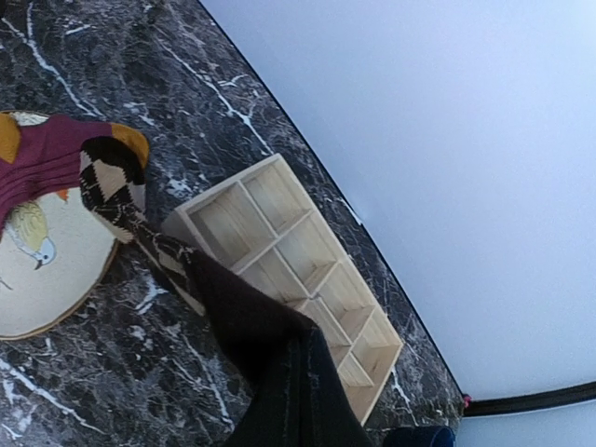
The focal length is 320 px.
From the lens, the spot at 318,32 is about 42.9 cm away.
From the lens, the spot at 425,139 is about 43.0 cm away.
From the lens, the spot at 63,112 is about 26.6 cm away.
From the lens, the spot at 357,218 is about 55.3 cm away.
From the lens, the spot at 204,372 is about 27.9 cm away.
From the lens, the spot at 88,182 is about 21.0 cm away.
